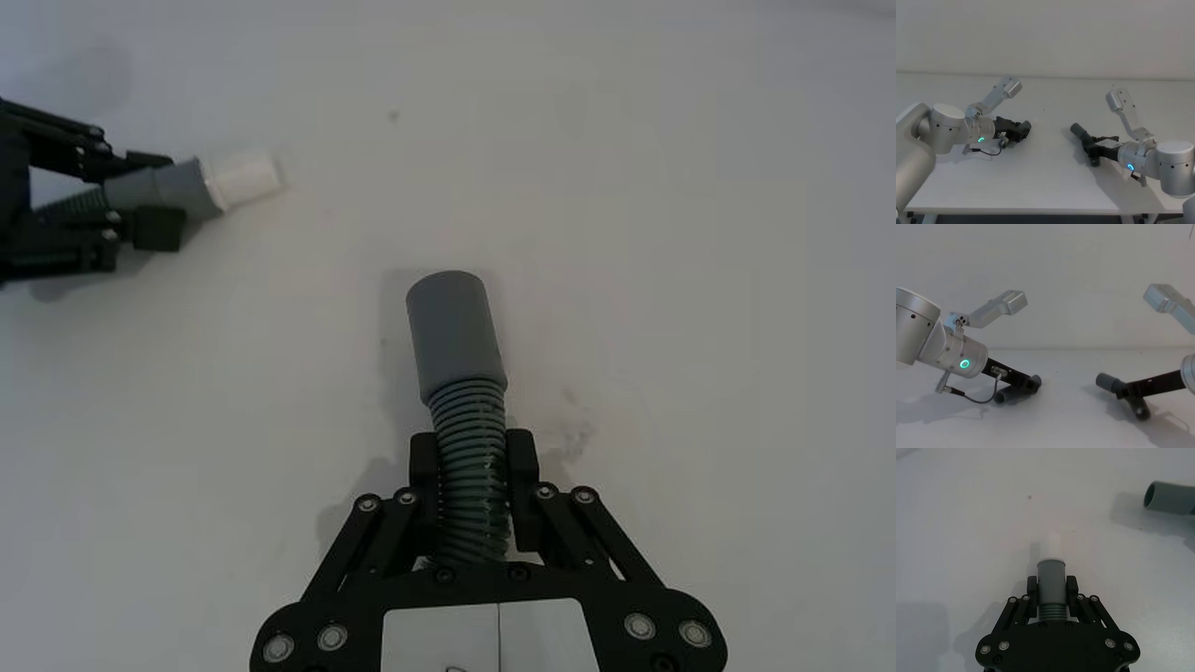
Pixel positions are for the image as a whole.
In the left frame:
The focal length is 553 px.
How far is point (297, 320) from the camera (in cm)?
20.6
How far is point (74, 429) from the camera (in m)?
0.191
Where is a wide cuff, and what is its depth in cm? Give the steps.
Position in the image: (450, 327)
Edge pixels: (412, 342), (493, 324)
Size in pixels = √((493 - 412)² + (342 - 324)²) = 83 px
Actual size ≈ 2.7 cm
Depth = focal length × actual size / size in pixels = 553 × 2.7 / 83 = 18.0 cm
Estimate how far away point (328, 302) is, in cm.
20.8
